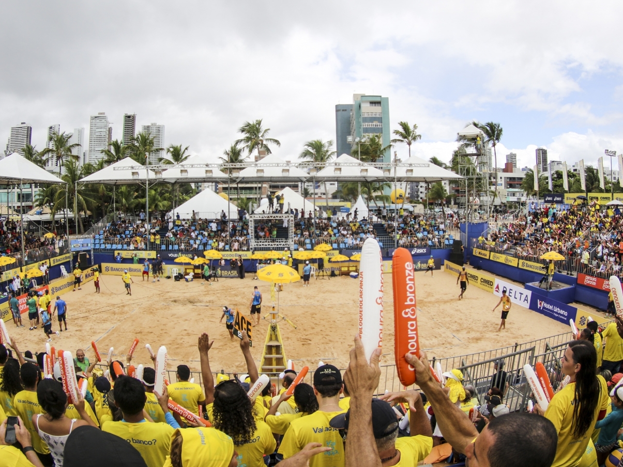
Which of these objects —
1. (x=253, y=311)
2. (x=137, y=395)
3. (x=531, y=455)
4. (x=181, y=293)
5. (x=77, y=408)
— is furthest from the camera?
(x=181, y=293)

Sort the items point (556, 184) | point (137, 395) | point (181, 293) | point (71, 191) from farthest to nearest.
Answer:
1. point (556, 184)
2. point (71, 191)
3. point (181, 293)
4. point (137, 395)

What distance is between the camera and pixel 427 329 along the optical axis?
16077 mm

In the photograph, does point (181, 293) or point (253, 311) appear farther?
point (181, 293)

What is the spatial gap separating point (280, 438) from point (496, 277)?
23.5 metres

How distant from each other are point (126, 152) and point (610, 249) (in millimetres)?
44313

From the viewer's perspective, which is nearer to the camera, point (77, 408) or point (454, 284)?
point (77, 408)

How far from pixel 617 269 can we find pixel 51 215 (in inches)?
1761

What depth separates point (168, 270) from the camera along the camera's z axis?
26.4 meters

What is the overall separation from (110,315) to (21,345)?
3949mm

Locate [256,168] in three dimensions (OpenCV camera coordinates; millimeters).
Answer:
(-4123, -4810, 30755)

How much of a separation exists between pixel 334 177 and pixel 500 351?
790 inches

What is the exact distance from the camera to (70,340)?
570 inches

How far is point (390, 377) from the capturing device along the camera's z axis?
432 inches

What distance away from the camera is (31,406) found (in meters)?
4.32

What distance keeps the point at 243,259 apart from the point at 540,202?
3497 cm

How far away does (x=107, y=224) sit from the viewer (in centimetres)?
3388

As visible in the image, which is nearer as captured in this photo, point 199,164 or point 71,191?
point 199,164

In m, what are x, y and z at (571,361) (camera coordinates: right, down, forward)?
(2.18, 1.08, 3.66)

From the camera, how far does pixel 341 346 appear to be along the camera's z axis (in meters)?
14.1

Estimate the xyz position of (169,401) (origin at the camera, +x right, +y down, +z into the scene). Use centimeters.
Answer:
(-122, 144, 354)

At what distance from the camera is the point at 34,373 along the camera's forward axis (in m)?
4.39

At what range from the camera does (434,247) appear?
3101 centimetres
